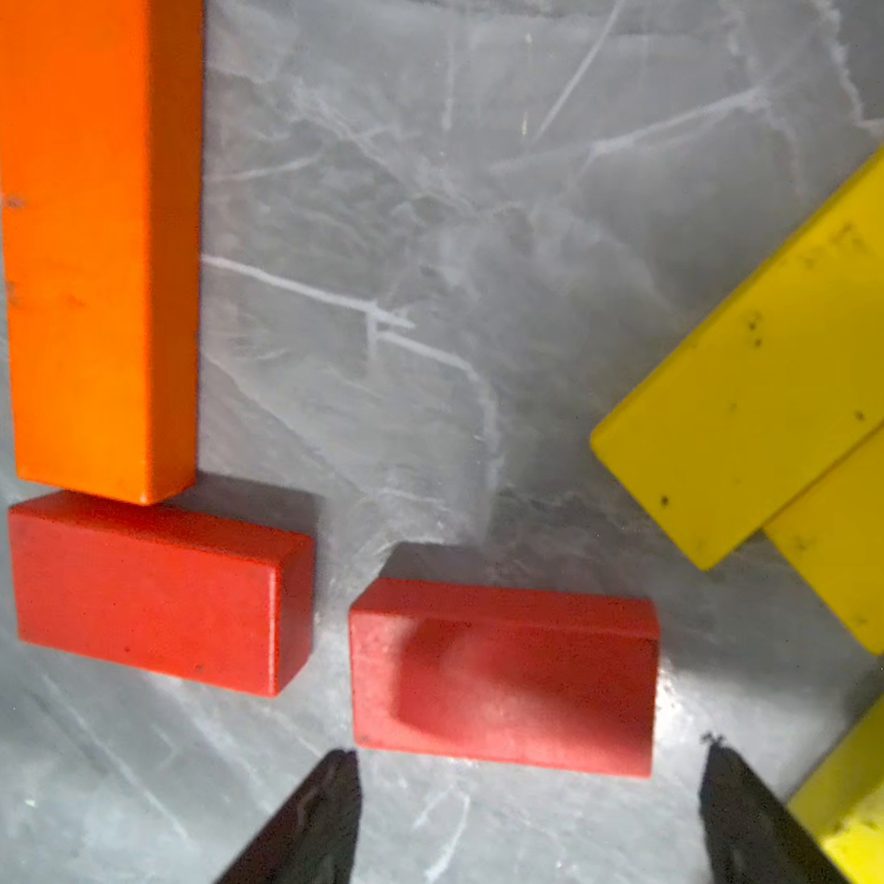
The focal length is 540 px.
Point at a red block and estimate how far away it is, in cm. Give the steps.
Location: (151, 591)
Edge pixels: (11, 561), (312, 621)
Apparent size = sqrt((312 - 11)**2 + (621 - 561)**2) = 307 px
Actual size ~ 6.2 cm
Distance = focal length * actual size / apparent size = 540 * 6.2 / 307 = 10.9 cm
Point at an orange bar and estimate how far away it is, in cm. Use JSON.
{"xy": [98, 242], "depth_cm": 9.6}
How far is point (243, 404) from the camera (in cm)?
11.5
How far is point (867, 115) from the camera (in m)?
0.091
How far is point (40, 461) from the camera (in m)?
0.107
